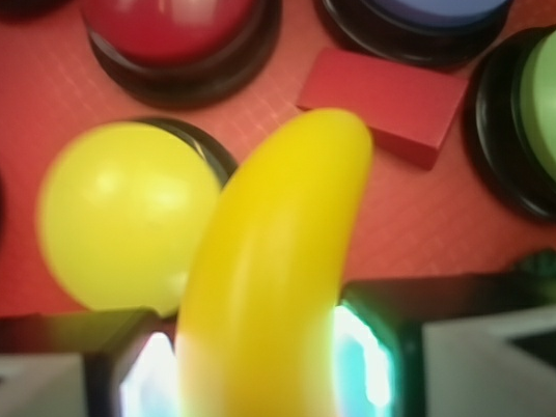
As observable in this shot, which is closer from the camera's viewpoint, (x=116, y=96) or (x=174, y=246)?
(x=174, y=246)

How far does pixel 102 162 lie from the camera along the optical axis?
0.113 metres

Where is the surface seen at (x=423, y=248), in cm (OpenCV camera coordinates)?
(6.1, 1.7, 14.6)

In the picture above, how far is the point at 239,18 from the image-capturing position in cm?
12.1

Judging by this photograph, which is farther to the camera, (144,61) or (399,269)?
(399,269)

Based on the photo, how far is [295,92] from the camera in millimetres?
149

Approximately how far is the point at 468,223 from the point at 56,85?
7.70 inches

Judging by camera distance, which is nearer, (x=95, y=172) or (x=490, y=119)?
(x=95, y=172)

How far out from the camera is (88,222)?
11.3 cm

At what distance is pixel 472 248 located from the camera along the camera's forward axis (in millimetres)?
146

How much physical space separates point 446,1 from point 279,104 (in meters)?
0.072

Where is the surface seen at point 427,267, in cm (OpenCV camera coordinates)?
(6.3, 2.5, 14.6)

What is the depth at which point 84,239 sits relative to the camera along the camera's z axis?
0.113m

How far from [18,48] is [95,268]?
0.125 metres

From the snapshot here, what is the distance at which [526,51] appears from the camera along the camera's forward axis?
0.418ft

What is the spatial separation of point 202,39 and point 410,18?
7.6 centimetres

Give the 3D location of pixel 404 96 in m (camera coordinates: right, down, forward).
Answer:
(0.048, -0.042, 0.130)

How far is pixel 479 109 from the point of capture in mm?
136

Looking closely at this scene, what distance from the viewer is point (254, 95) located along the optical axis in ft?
0.488

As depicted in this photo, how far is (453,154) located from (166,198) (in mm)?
119

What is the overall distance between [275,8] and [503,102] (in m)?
0.095
